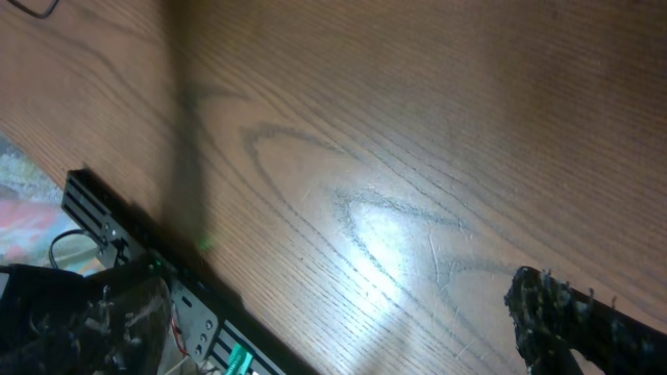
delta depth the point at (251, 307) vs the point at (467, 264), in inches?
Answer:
4.0
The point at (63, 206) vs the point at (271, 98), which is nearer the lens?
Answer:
point at (271, 98)
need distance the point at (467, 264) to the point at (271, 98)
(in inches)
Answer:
8.5
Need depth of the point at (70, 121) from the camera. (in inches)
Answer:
18.1
